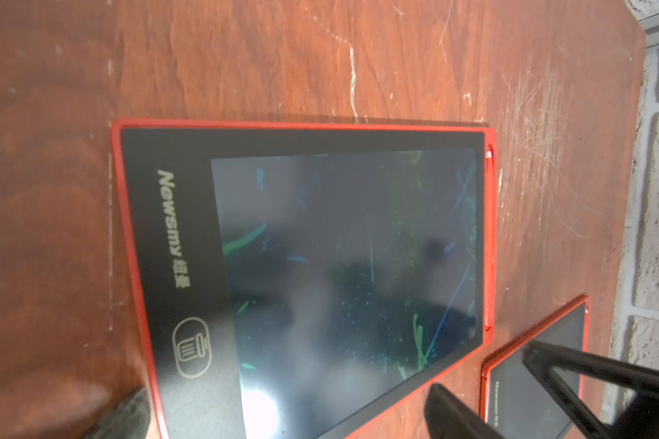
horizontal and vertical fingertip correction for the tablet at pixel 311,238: 1 cm to the right, 3 cm up.
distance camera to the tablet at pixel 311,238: 12 cm.
